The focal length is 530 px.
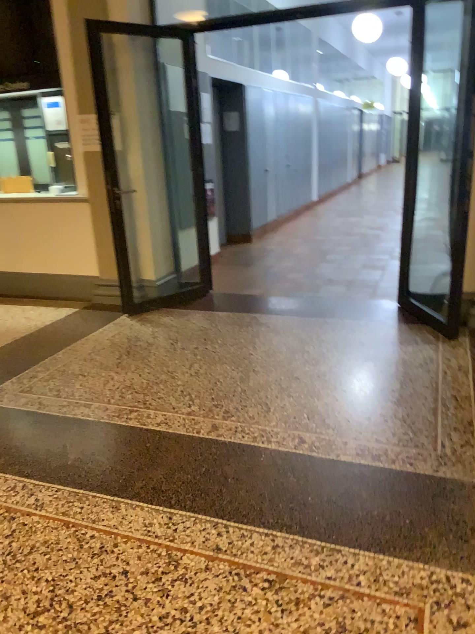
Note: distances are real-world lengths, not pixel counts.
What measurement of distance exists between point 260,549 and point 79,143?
3.93 metres

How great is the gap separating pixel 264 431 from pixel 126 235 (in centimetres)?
254

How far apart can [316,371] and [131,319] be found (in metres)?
1.81

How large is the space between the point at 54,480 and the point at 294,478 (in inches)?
41.4

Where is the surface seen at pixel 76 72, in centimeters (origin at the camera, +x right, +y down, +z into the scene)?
(-137, -204, 451)

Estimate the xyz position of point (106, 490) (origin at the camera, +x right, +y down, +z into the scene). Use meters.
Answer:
(-0.55, 0.76, 2.22)

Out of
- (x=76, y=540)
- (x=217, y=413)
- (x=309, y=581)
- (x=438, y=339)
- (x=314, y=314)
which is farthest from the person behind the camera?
(x=314, y=314)

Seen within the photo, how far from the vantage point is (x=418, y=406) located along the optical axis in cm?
282

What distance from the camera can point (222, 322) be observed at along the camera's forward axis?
422 cm

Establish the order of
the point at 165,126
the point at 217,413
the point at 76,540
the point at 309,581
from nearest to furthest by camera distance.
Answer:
the point at 309,581
the point at 76,540
the point at 217,413
the point at 165,126

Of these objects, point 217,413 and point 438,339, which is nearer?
point 217,413

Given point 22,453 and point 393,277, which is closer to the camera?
point 22,453

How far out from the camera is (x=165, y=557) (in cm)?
186

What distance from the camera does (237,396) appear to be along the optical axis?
3029 millimetres

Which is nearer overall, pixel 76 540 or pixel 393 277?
pixel 76 540

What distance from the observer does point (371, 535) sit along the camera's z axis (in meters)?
1.91

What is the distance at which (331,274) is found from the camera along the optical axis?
16.2 feet

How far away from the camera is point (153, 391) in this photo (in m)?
3.13

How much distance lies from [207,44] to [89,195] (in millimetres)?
1735

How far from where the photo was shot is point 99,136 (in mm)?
4691

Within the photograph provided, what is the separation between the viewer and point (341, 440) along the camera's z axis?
2539 millimetres

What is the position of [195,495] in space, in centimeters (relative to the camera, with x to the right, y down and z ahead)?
(-17, 76, 217)

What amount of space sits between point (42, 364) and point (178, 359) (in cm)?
94
